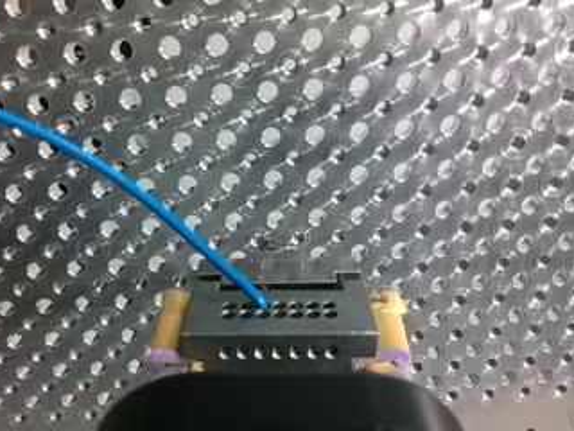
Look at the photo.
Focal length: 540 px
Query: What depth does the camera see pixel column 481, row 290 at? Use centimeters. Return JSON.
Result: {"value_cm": 27.3}
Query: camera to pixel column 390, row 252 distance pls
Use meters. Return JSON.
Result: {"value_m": 0.264}
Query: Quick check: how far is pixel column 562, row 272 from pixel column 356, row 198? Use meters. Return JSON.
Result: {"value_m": 0.111}
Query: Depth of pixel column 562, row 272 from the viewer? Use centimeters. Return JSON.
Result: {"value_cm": 27.0}
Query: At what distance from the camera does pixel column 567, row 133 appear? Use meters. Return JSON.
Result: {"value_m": 0.245}
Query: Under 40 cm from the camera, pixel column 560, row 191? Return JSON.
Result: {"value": true}
